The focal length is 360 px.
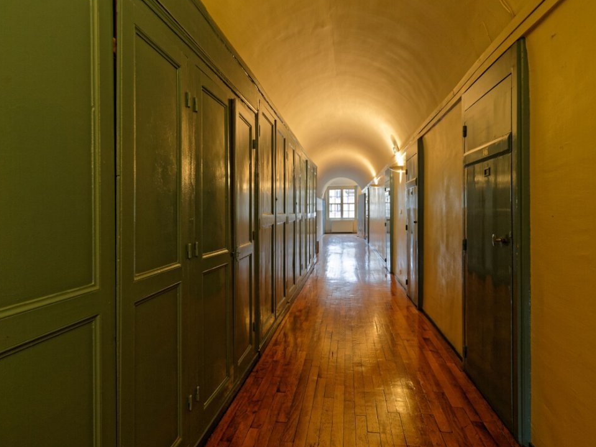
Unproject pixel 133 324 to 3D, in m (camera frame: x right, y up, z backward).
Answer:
(-0.69, -0.43, -1.53)

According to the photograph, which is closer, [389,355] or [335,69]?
[389,355]

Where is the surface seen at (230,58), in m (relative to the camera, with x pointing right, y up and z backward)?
(-0.51, 1.25, -2.79)

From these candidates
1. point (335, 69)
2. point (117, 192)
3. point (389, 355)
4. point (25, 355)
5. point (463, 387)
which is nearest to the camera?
point (25, 355)

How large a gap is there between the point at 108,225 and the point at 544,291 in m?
2.26

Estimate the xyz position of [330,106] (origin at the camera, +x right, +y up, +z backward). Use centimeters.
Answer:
(58, 208, -654)

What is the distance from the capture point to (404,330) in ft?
14.6

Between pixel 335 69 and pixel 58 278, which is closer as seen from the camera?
pixel 58 278

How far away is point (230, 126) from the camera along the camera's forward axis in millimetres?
2801

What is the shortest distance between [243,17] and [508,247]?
2582mm

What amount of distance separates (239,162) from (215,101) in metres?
0.64

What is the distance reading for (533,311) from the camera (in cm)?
219

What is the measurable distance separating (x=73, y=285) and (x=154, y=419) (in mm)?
854

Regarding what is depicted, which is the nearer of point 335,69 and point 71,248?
point 71,248

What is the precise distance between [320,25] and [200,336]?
10.5ft

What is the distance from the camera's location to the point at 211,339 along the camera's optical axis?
239 centimetres

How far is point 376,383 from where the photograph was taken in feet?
9.98

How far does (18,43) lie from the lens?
101cm

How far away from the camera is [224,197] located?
269cm

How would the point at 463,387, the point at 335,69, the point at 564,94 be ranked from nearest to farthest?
the point at 564,94
the point at 463,387
the point at 335,69

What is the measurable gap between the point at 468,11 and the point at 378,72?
212 cm

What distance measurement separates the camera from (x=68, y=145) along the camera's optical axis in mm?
1187

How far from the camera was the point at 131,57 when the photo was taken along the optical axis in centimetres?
150
